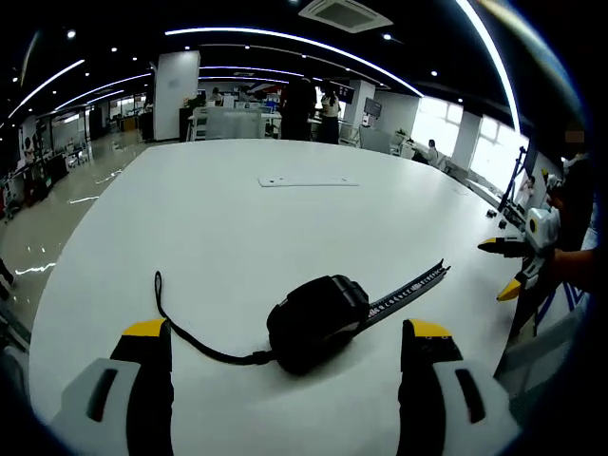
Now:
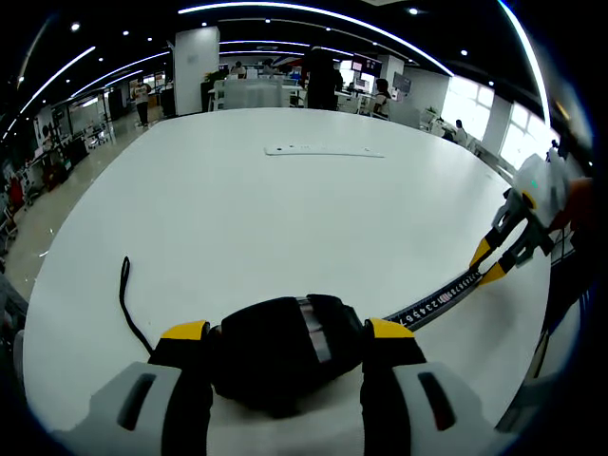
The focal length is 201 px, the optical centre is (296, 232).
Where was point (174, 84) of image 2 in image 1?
[153, 107]
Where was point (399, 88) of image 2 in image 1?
[370, 113]
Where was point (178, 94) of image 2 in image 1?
[157, 118]
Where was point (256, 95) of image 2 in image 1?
[234, 124]
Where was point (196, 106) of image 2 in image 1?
[174, 132]
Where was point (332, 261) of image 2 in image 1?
[330, 268]
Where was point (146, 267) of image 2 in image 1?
[178, 279]
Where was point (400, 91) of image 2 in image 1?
[371, 116]
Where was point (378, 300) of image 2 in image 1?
[368, 292]
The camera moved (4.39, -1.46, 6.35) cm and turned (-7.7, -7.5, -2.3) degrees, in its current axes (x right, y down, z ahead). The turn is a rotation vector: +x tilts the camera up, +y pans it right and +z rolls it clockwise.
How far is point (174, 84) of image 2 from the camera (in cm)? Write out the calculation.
Match in image 1: (153, 107)
Lens distortion: too large to triangulate
Depth by eye ≈ 338.9 cm
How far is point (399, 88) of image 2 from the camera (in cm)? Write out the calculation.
Match in image 1: (370, 113)
Lens distortion: too large to triangulate
Depth by eye ≈ 311.6 cm
